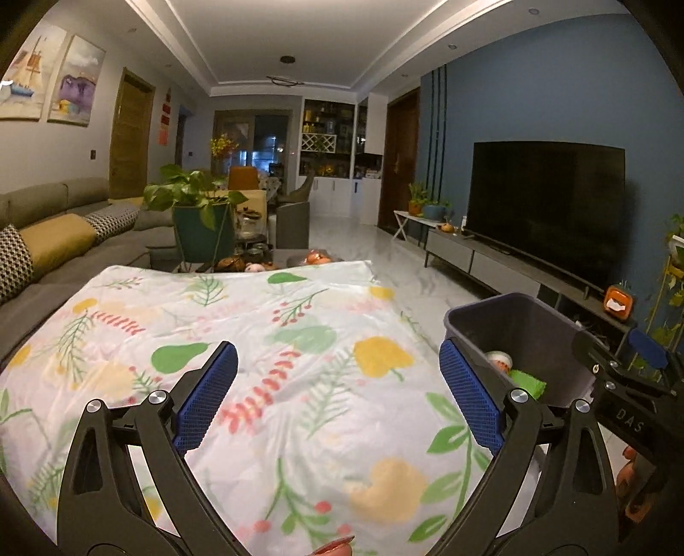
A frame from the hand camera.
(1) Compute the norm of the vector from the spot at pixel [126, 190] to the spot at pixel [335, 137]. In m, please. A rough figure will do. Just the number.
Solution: 3.7
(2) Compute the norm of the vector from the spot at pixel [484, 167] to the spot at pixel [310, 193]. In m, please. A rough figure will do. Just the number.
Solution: 3.4
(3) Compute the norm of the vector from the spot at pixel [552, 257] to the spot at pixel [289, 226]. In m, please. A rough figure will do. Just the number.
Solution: 2.0
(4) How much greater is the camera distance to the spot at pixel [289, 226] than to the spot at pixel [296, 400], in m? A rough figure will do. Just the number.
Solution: 1.9
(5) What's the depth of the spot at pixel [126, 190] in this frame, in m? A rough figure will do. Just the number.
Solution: 2.1
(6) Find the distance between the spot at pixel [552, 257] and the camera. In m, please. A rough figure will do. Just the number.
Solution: 1.3
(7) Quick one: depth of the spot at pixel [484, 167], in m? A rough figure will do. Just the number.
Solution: 1.8
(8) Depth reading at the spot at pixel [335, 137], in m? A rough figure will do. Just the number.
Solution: 4.5
